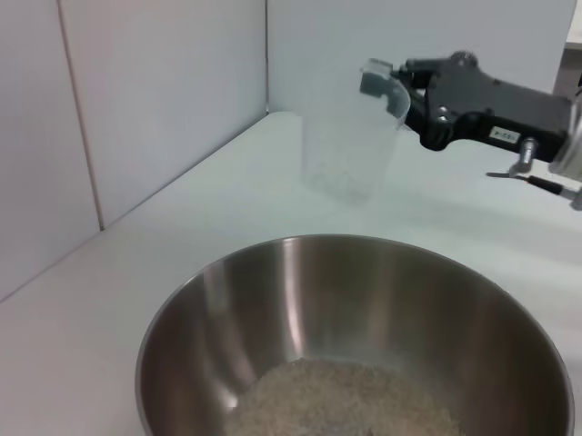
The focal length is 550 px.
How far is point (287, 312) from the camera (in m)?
0.398
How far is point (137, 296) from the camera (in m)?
0.471
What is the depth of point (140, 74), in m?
0.554
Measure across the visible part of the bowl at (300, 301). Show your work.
True size ≈ 21.9 cm
Edges: (145, 335), (546, 335)
Size in pixels = 546 - 145 = 401 px
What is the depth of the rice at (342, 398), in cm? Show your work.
True size ≈ 12.5 cm
Edges: (242, 398), (432, 398)
Size in pixels = 432 - 242 = 190 px
Depth = focal length * true size / size in pixels = 550 * 12.5 / 190 = 36.2 cm
